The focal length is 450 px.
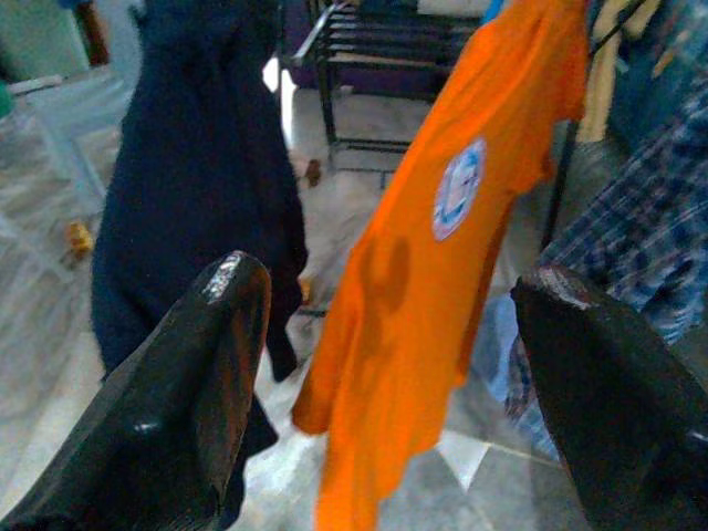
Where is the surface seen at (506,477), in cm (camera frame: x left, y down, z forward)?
(-26.8, 39.1, 79.5)

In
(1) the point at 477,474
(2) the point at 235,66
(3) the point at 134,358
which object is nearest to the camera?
(3) the point at 134,358

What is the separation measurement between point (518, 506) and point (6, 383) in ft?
3.335

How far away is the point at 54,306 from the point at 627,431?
123.7cm

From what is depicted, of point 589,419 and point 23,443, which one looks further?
point 23,443

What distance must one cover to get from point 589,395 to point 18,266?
1404 mm

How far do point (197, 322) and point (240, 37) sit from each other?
30.6 cm

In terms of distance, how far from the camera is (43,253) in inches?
39.84

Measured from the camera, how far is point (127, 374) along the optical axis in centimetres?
6.2

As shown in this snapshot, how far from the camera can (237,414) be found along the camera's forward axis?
8.0cm

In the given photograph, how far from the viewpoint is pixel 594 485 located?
0.072 meters

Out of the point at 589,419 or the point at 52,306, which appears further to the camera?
the point at 52,306

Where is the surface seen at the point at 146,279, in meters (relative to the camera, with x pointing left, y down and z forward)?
(0.145, 0.014, 0.307)

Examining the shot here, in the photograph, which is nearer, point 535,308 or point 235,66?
point 535,308

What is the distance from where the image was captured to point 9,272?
1122 millimetres

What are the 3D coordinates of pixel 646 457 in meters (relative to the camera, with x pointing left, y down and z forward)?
(-0.039, 0.027, 0.060)

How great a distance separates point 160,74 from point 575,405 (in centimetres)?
30.1

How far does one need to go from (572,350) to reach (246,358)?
0.192 feet

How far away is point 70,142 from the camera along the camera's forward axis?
3.842ft

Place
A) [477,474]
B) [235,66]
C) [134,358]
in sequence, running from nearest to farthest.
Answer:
[134,358], [235,66], [477,474]

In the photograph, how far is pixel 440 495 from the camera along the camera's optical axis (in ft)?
2.530

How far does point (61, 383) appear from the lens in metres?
0.903

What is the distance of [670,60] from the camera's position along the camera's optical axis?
702 mm
